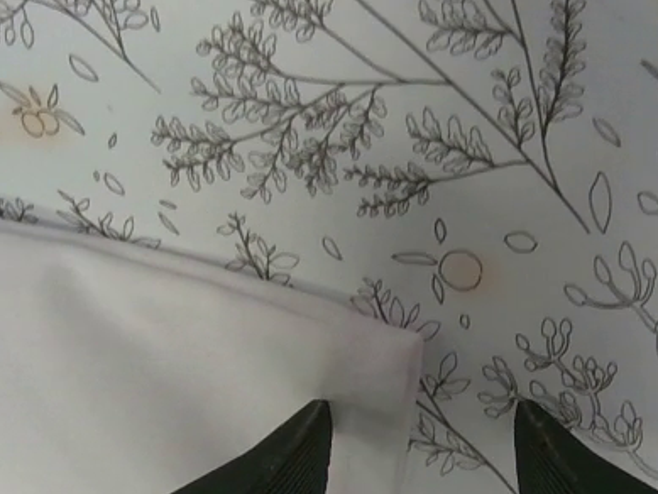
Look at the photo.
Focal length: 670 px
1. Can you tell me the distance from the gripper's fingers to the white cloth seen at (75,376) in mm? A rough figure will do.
The fingertips are 93 mm from the white cloth.
